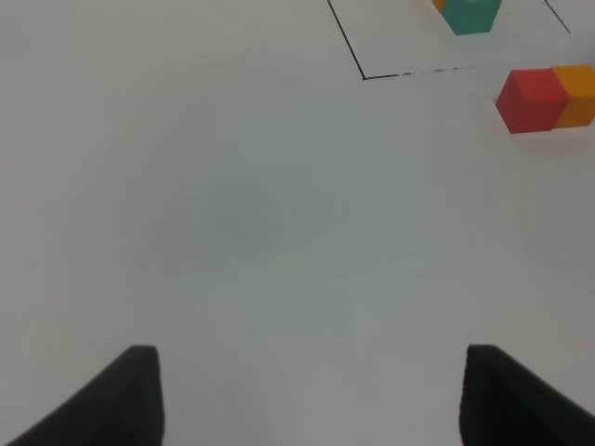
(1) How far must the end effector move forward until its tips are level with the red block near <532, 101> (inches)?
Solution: ~14.5 in.
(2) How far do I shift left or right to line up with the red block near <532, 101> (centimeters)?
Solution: Right: 18.8 cm.
